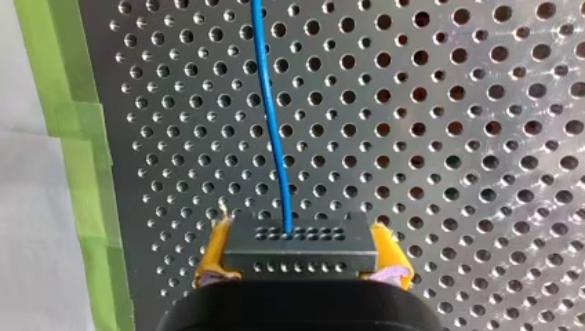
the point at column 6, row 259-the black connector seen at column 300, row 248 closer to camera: The black connector seen at column 300, row 248.
